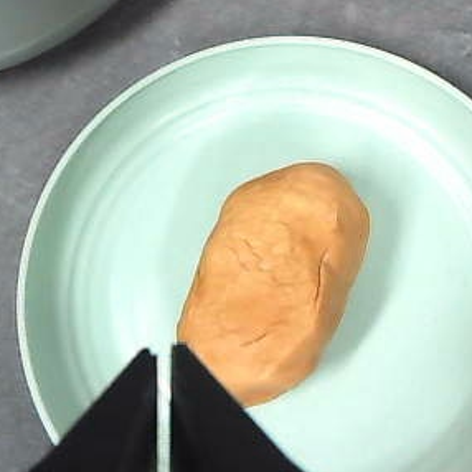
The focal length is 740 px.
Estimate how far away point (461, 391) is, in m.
0.27
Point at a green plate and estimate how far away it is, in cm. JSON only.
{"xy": [420, 416], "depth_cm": 27.0}
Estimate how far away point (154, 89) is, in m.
0.31
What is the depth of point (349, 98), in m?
0.30
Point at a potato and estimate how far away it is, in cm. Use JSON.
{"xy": [284, 251], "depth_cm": 24.5}
